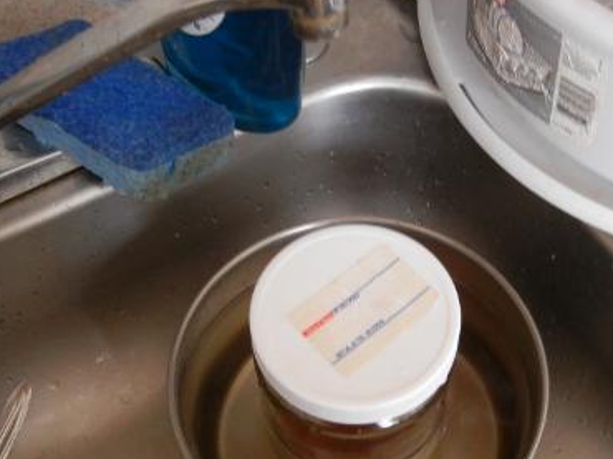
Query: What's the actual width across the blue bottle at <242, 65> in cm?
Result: 6.7 centimetres.
